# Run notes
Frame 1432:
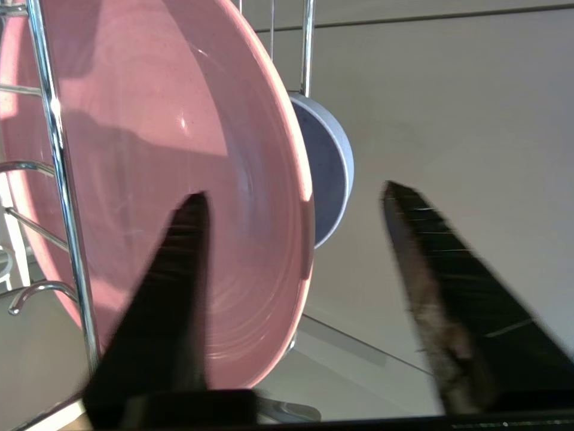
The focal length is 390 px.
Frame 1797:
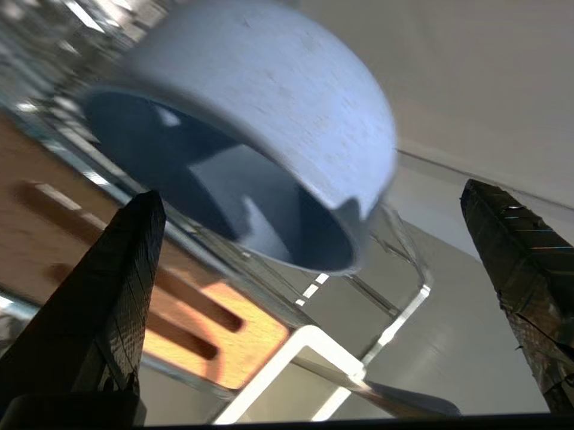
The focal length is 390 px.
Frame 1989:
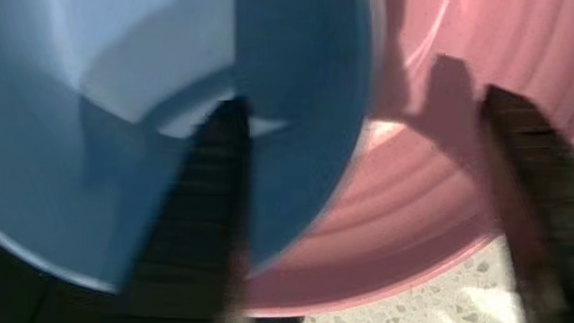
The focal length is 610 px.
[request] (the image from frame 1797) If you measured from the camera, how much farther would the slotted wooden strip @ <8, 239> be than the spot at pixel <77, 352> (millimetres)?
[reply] The gap is 49 millimeters.
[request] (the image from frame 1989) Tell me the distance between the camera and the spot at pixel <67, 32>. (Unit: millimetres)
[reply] Somewhere near 175 millimeters.
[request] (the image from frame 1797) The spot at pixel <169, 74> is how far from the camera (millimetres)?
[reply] The camera is 85 millimeters from the spot at pixel <169, 74>.
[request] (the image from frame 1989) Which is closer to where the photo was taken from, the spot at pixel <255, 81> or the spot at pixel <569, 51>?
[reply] I'd say the spot at pixel <569, 51>.
